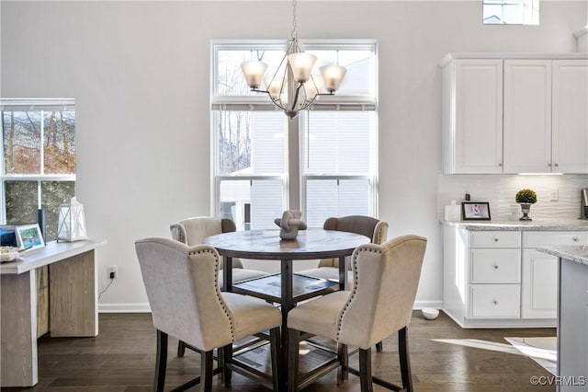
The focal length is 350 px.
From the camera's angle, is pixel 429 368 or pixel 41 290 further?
pixel 41 290

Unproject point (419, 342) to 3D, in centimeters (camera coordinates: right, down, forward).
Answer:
(99, 115, 279)

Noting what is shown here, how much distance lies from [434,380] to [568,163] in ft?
7.94

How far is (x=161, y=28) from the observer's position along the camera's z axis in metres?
3.48

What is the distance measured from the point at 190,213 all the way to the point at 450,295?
2634 mm

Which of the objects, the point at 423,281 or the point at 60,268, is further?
the point at 423,281

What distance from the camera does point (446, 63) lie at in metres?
3.40

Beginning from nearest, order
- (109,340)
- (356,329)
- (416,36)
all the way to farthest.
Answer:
(356,329) → (109,340) → (416,36)

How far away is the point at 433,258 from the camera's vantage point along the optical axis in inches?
141

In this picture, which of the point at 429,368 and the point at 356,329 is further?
the point at 429,368

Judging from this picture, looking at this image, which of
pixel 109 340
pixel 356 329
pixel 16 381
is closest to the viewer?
pixel 356 329

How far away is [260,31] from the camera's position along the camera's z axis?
11.5 ft

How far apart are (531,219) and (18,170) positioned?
5.13 m

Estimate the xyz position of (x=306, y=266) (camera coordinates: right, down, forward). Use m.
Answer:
(0.13, 0.72, 3.64)

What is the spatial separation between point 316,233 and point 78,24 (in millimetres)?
3117

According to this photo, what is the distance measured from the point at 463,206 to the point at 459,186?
8.4 inches

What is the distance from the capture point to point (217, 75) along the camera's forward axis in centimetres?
362

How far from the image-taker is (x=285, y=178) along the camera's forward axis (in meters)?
3.63

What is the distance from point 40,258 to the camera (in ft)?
7.57

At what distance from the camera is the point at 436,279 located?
3.58m

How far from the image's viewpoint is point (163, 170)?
3525 mm

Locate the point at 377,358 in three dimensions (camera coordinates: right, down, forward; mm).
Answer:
(594, 1159, 2537)

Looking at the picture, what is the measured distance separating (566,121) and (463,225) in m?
1.40
